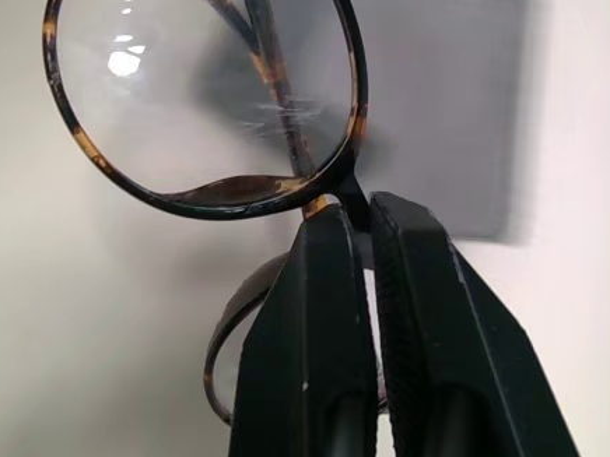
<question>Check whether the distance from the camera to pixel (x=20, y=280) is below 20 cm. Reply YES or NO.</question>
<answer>YES</answer>
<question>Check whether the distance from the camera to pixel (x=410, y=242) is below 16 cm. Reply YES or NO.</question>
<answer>YES</answer>
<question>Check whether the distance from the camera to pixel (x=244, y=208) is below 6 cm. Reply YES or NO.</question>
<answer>NO</answer>
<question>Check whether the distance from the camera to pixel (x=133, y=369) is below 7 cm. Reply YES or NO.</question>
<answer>NO</answer>
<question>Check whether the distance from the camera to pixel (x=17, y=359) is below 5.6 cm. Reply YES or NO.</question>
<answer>NO</answer>
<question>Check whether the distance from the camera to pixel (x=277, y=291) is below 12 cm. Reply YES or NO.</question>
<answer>YES</answer>
